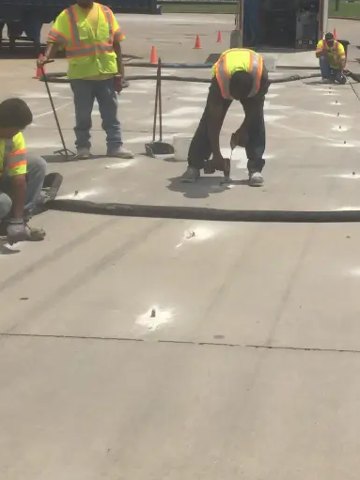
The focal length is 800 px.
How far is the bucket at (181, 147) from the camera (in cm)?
782.8
